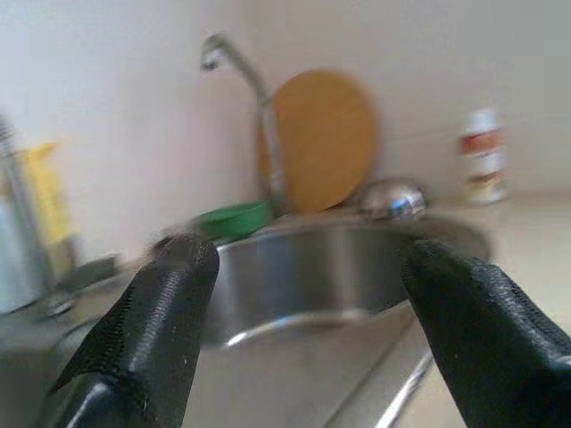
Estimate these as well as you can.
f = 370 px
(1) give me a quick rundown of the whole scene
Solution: Two dark gripper fingers frame a rounded metal sink with a tall curved faucet. Behind it are a green bowl, a round tan board leaning on the wall and a shiny rounded metal item. A white container with reddish bands is on the counter to the right, and there's some yellow and grey stuff at the left edge.
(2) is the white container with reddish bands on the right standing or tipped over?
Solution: standing upright
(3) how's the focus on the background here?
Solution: soft and blurry
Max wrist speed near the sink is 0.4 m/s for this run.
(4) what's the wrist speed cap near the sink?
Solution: 0.4 m/s
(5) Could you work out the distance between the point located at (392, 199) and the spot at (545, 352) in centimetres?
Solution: 53.8cm
